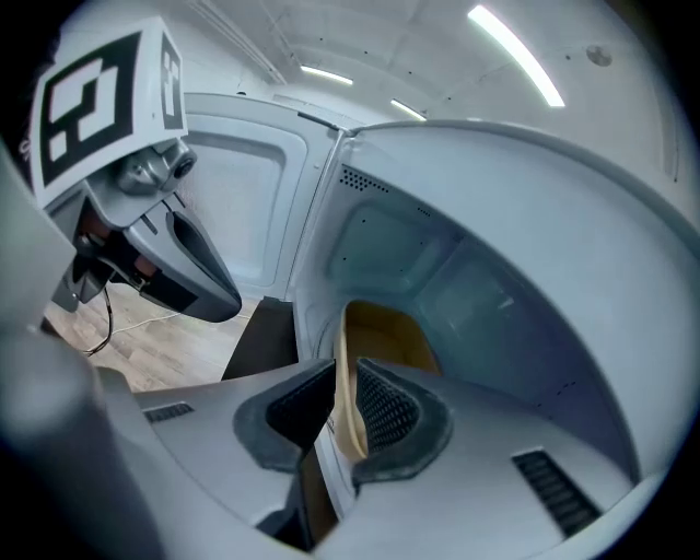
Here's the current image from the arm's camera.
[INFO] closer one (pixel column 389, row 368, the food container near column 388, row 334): pixel column 389, row 368
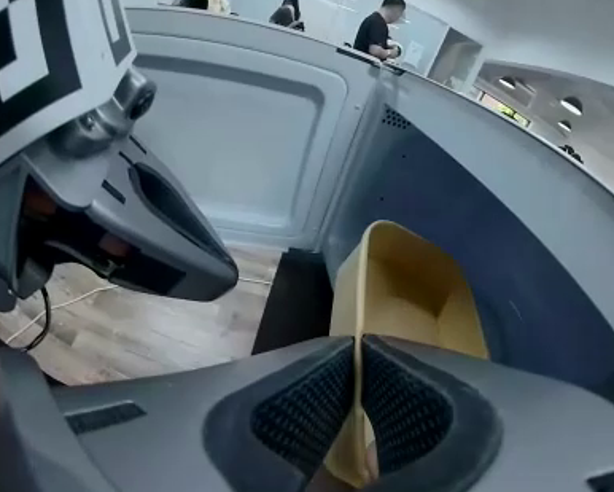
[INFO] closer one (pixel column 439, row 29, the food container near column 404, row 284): food container near column 404, row 284
